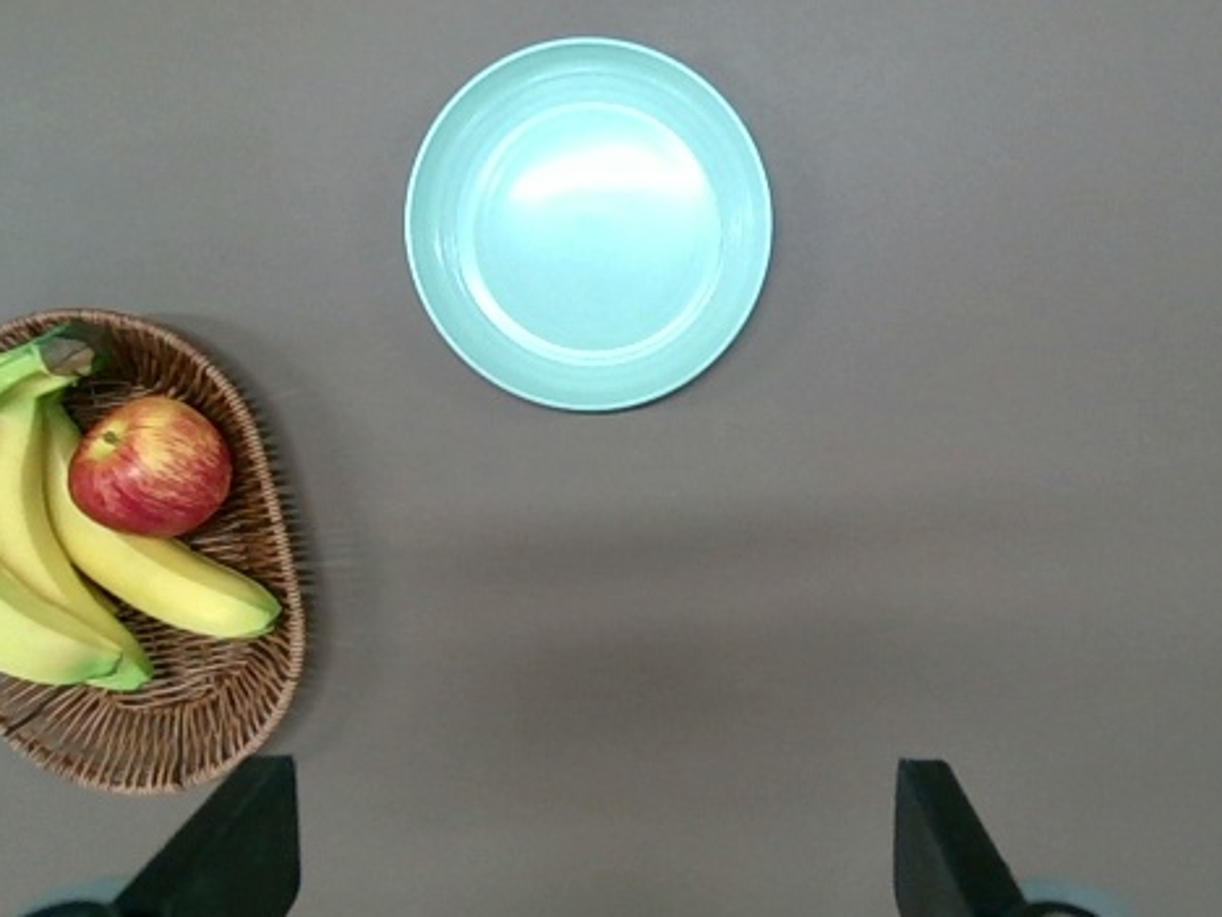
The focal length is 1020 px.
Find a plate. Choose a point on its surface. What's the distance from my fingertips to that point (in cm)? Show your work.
Where the fingertips would meet: pixel (600, 780), depth ≈ 16.4 cm
Plate: pixel (588, 202), depth ≈ 56.2 cm
Forward = object depth - fingertip depth = 56.2 - 16.4 = 39.8 cm
Right of the fingertips ≈ -3.1 cm
Down from the fingertips ≈ -17.1 cm
Distance = sqrt(forward^2 + right^2 + down^2) = sqrt(39.8^2 + (-3.1)^2 + (-17.1)^2) = 43.4 cm
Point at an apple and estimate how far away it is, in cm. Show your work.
Location: (152, 466)
Opposite edges: (85, 434), (220, 502)
Apparent span = sqrt((220 - 85)^2 + (502 - 434)^2) = 151 px
Physical span ≈ 7.5 cm
Distance = focal length * physical span / apparent span = 1020 * 7.5 / 151 = 50.7 cm
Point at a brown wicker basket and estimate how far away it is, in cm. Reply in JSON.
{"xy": [165, 738], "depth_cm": 58.8}
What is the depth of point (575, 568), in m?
0.585
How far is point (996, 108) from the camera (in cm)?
55.2
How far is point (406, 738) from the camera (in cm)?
59.9
